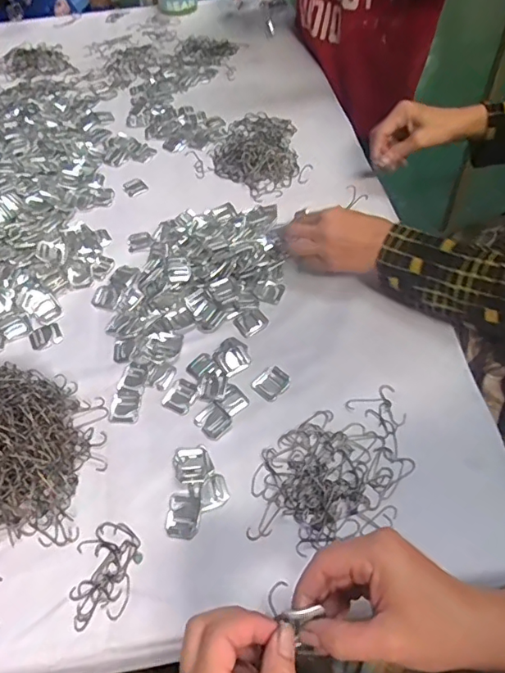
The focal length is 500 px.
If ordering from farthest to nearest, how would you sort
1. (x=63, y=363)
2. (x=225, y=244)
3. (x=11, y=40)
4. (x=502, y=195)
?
1. (x=502, y=195)
2. (x=11, y=40)
3. (x=225, y=244)
4. (x=63, y=363)

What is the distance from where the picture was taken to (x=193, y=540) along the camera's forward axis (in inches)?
17.62

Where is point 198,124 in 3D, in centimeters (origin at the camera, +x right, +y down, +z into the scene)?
(-8.8, -34.8, 82.4)

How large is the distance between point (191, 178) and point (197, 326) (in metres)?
0.28

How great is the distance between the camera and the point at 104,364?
0.56 metres

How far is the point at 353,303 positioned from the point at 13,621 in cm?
45.3

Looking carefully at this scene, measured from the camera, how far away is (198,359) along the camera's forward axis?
560 mm

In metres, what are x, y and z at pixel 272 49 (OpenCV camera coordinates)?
(0.038, -0.538, 0.944)

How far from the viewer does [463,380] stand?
523 millimetres

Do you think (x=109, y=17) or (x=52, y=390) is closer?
(x=52, y=390)

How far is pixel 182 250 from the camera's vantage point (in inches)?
25.05

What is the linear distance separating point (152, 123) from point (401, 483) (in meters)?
0.68

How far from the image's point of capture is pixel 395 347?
0.55 m

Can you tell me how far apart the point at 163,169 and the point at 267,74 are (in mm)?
298

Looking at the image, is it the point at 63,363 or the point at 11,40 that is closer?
the point at 63,363

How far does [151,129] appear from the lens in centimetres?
81.5

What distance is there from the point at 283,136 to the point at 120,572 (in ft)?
2.15

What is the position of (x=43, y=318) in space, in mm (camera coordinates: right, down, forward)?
(-249, -22, 601)

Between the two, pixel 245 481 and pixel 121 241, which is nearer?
pixel 245 481

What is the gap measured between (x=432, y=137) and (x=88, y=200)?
1.556ft

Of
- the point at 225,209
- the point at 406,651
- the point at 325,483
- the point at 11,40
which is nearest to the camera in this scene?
the point at 406,651

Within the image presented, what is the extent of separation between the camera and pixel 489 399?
0.62 metres

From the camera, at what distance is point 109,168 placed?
2.522ft
